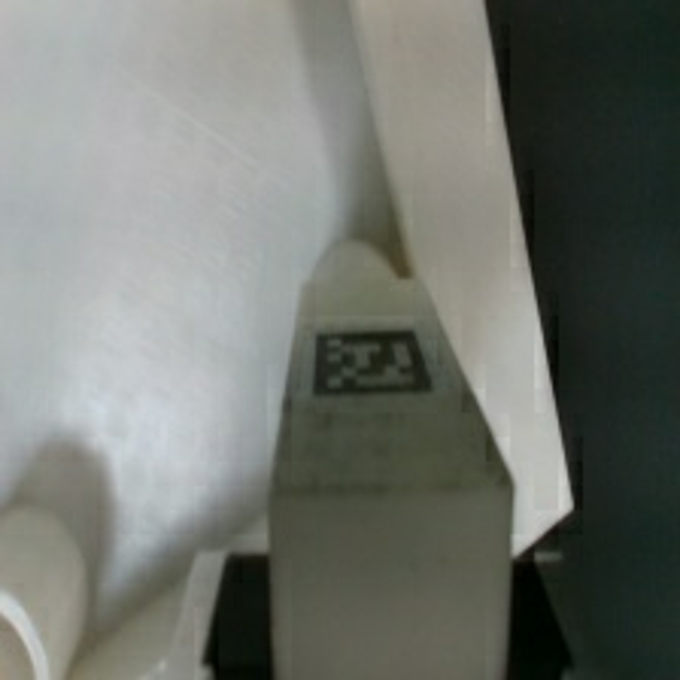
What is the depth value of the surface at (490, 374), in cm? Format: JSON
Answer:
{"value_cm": 12.5}
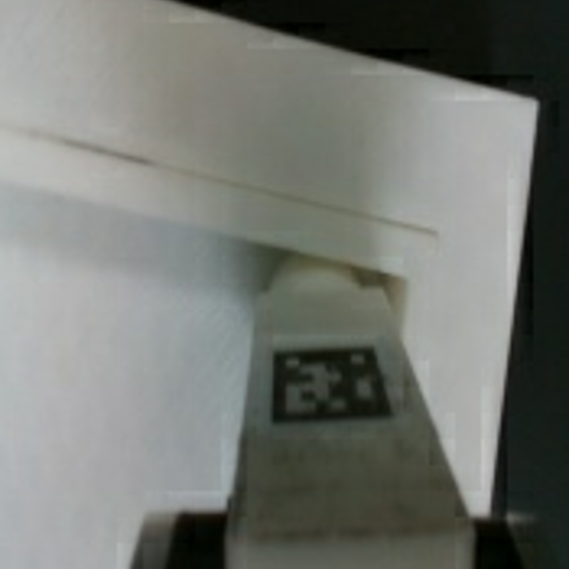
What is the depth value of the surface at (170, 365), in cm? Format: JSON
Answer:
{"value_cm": 15.0}
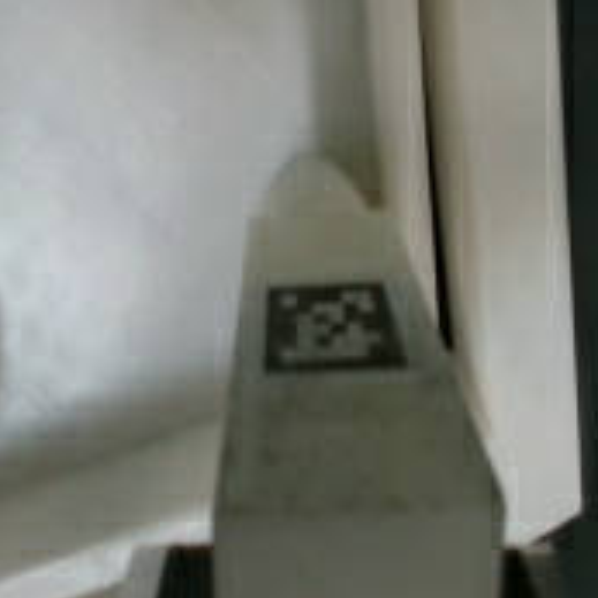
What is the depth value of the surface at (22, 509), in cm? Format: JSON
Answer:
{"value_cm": 14.4}
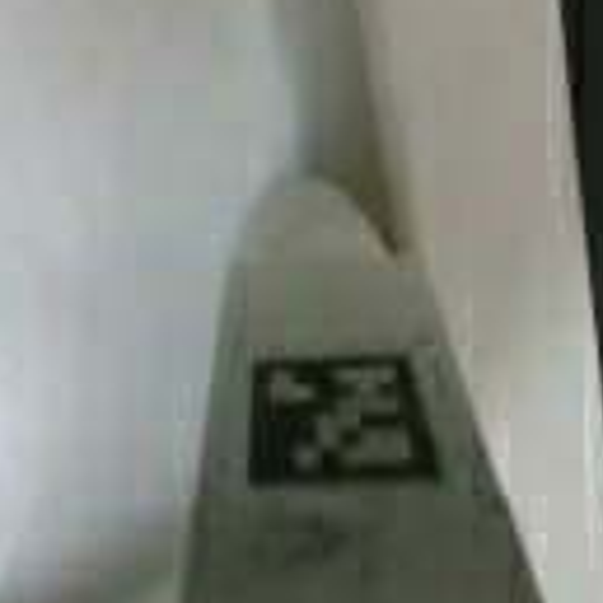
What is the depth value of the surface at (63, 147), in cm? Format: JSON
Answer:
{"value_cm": 13.6}
